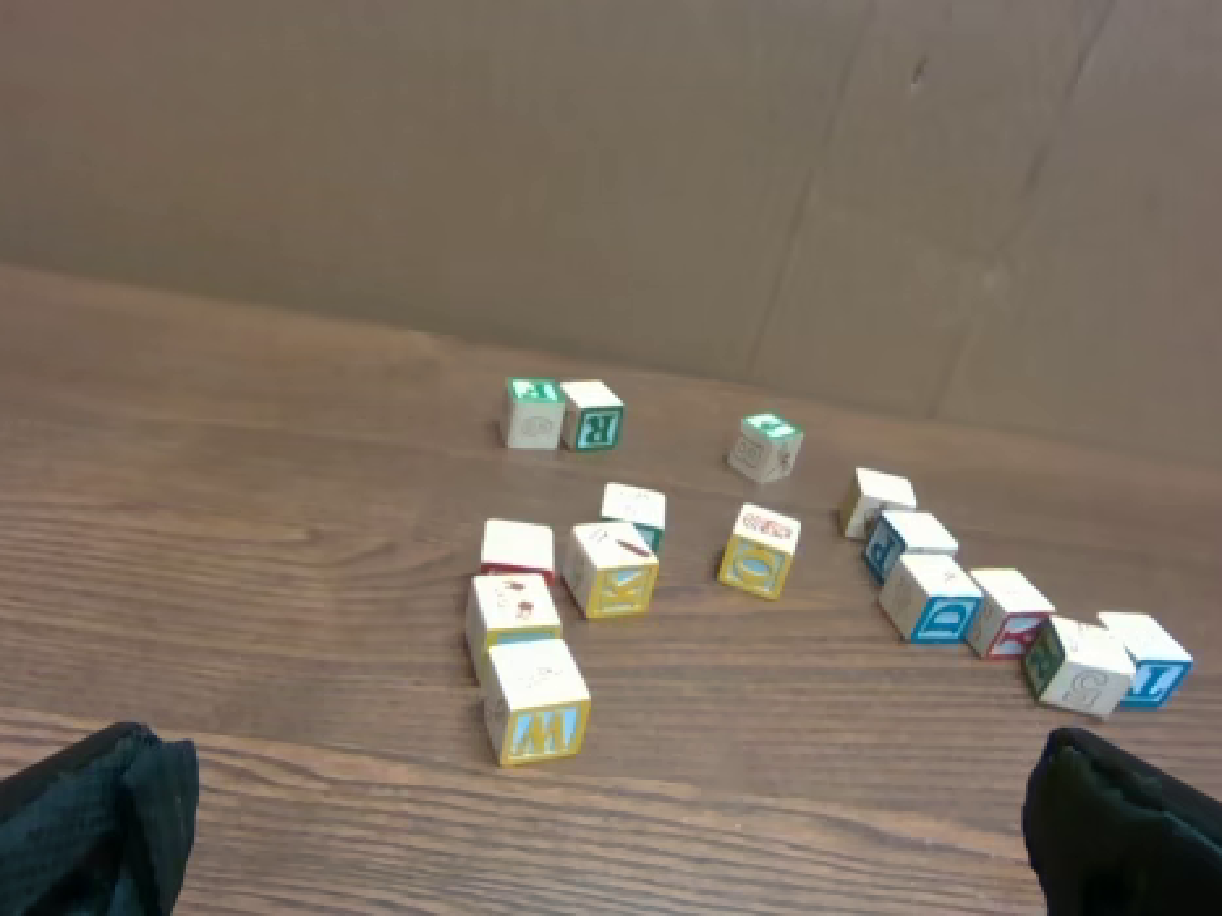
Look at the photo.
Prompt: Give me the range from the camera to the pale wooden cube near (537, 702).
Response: 11.4 in

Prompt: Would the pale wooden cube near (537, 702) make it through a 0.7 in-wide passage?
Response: Nope

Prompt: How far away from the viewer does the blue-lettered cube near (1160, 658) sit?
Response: 14.7 in

